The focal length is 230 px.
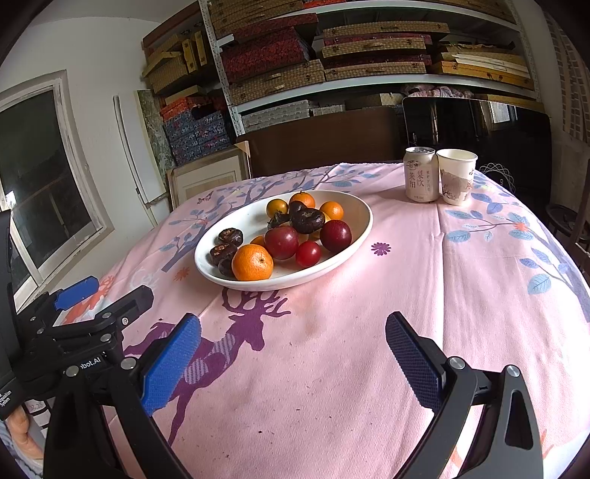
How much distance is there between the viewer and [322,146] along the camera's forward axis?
1145 mm

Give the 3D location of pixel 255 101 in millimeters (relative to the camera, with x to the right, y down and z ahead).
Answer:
(-219, -771, 1120)

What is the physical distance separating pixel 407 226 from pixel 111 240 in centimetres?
145.6

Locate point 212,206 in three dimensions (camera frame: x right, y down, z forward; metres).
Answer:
(-0.225, -0.090, 0.600)

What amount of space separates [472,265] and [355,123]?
40.99 inches

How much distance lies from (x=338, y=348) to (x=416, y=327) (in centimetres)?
7.1

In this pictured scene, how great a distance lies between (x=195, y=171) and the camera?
134.5cm

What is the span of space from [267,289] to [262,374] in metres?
0.089

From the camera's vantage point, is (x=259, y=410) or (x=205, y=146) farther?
(x=205, y=146)

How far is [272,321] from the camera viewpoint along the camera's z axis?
0.223m

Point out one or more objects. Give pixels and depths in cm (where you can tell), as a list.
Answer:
- plate (356,233)
- cherry tomato (308,254): 26.1 cm
- can (420,174): 33.3 cm

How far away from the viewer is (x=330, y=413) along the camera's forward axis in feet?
0.426

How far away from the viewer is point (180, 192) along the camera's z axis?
4.658ft

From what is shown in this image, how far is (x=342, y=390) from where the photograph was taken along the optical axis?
145mm

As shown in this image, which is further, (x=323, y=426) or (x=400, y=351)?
(x=323, y=426)

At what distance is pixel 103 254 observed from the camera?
3.269ft

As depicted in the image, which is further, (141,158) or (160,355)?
(141,158)

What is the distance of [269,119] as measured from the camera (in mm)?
1195
